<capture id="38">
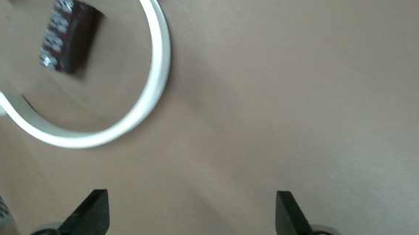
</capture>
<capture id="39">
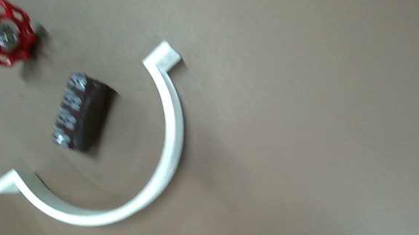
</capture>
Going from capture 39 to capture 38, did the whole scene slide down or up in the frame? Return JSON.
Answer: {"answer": "up"}
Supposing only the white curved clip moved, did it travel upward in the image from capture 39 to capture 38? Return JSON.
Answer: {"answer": "yes"}
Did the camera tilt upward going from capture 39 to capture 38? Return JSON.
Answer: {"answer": "no"}
